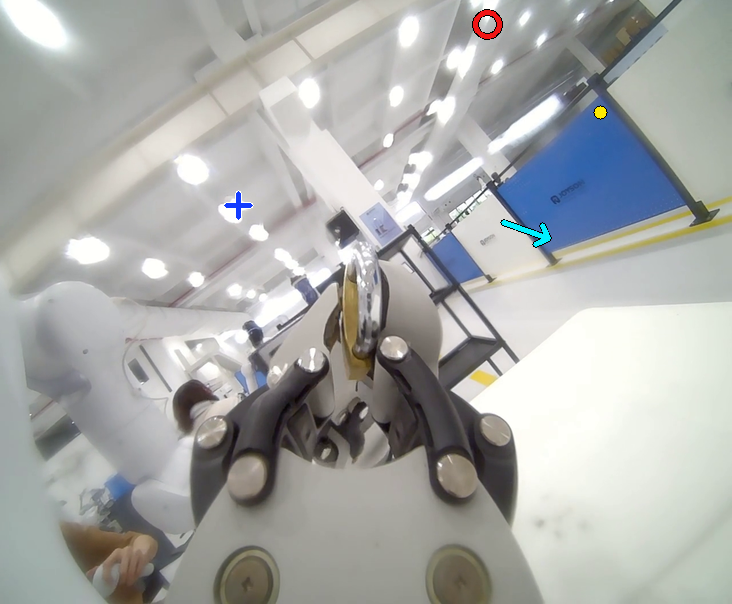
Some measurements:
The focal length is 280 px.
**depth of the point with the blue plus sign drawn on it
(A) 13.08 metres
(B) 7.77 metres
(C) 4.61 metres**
(C)

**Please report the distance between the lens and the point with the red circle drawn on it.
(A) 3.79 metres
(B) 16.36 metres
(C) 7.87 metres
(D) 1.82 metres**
(A)

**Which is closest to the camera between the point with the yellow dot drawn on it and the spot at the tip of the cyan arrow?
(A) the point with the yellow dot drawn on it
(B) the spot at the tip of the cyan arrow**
(A)

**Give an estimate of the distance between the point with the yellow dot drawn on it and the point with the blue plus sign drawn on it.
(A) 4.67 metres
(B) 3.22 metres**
(A)

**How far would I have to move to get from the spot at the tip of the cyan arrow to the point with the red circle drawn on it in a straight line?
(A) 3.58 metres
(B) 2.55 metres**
(A)

